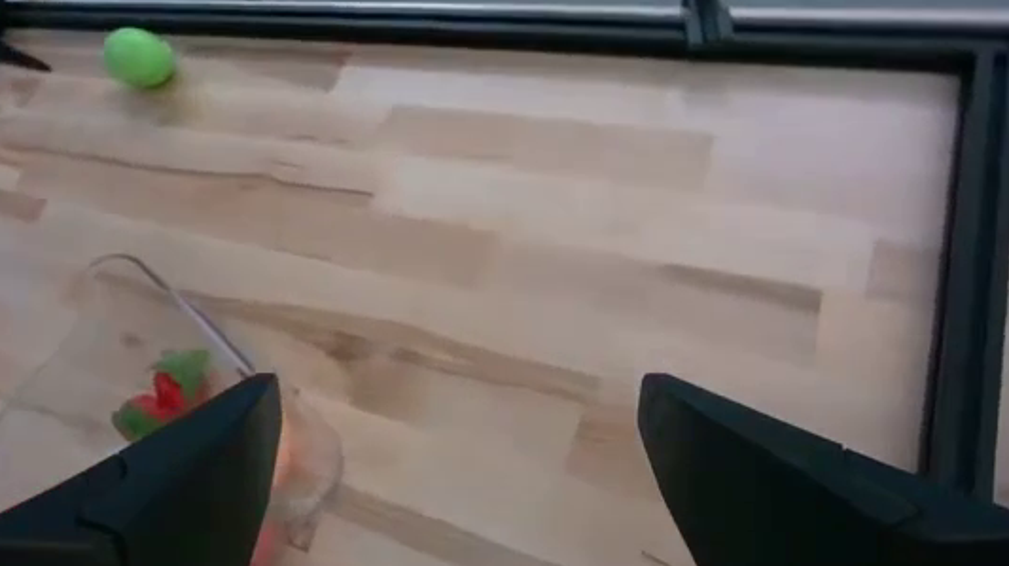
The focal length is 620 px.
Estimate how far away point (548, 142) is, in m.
0.406
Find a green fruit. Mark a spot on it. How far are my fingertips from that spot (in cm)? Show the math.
Where the fingertips would meet: pixel (481, 401), depth ≈ 10.9 cm
Green fruit: pixel (139, 53), depth ≈ 51.2 cm
Ahead = object depth − fingertip depth = 51.2 − 10.9 = 40.3 cm
Right of the fingertips ≈ -24.7 cm
Down from the fingertips ≈ -22.2 cm
Total distance = √(ahead² + right² + down²) = √(40.3² + (-24.7)² + (-22.2)²) = 52.2 cm
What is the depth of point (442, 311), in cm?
38.6
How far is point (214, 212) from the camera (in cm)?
47.6
